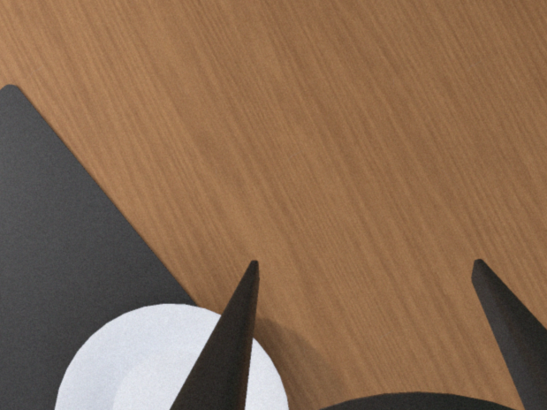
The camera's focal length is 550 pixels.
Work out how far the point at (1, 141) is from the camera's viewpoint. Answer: 48.3 cm.
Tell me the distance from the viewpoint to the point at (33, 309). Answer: 47.4 cm.
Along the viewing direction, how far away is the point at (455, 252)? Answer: 45.2 cm.
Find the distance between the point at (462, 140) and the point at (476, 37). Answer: 8.8 cm.
